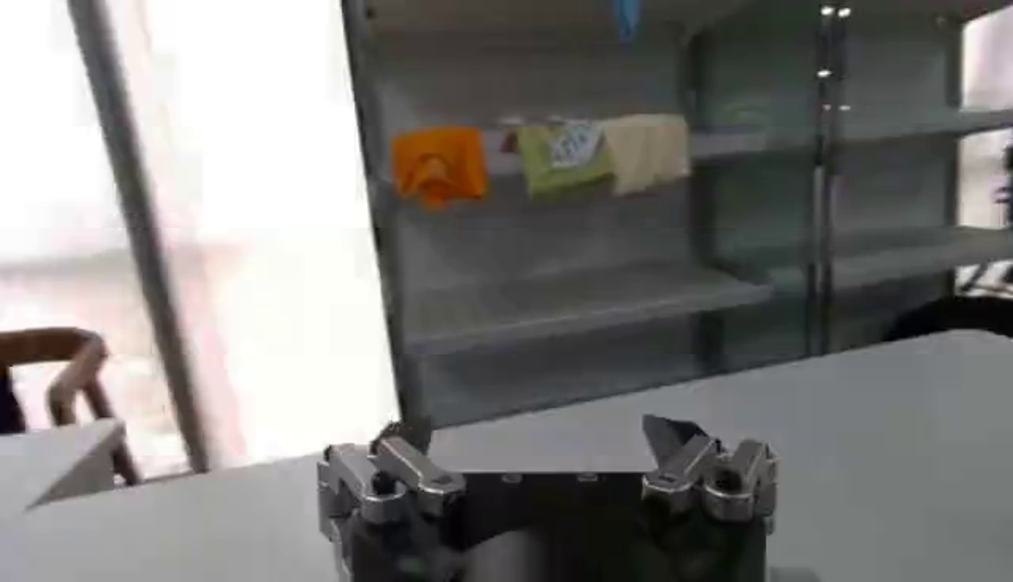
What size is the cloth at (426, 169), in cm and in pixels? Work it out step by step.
True size ~ 18.0 cm
Endpoints: (394, 174), (483, 161)
Apparent size = sqrt((483 - 394)**2 + (174 - 161)**2) = 90 px
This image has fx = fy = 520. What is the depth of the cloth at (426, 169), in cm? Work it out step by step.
Distance = focal length * true size / apparent size = 520 * 18.0 / 90 = 104.0 cm
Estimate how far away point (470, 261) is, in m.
1.481
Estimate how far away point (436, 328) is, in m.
1.180
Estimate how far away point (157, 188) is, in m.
1.495
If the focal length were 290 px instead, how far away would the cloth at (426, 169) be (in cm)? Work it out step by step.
Distance = focal length * true size / apparent size = 290 * 18.0 / 90 = 58.0 cm
